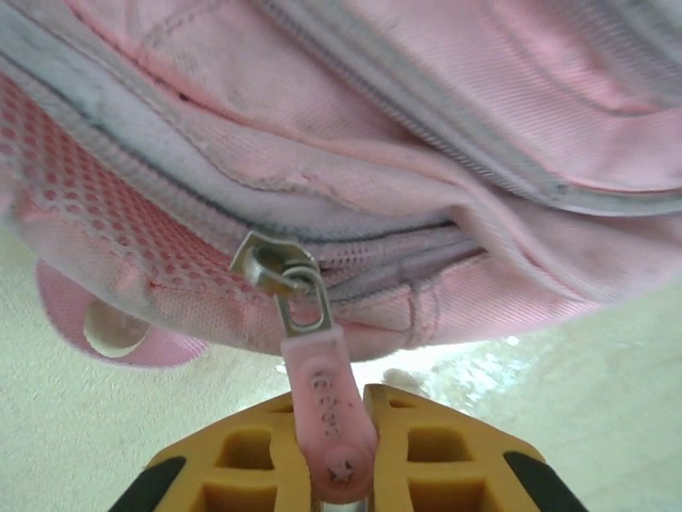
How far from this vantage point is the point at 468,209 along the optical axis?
8.5 centimetres

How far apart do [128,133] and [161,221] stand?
0.018 metres

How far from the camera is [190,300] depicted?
8.4 cm

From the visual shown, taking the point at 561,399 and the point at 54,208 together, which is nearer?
the point at 54,208

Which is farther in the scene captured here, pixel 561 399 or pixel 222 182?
pixel 561 399

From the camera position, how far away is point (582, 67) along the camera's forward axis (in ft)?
0.293

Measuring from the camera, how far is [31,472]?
0.145 metres

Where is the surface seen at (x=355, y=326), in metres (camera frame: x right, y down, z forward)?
(0.004, 0.016, 0.090)

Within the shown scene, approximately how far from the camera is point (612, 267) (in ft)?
0.315

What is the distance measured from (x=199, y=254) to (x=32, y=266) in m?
0.084

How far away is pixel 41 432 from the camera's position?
14.3cm

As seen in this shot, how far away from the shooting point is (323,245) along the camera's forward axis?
0.085 meters

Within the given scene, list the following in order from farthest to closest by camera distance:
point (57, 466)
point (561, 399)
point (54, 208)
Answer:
point (561, 399)
point (57, 466)
point (54, 208)

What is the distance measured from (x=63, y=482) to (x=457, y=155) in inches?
6.74

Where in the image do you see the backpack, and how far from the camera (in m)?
[448, 96], 0.084 m

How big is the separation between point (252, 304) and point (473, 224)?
0.049 metres

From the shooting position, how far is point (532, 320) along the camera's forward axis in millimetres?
96

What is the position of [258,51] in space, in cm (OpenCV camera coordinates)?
(-1.6, -4.0, 8.2)
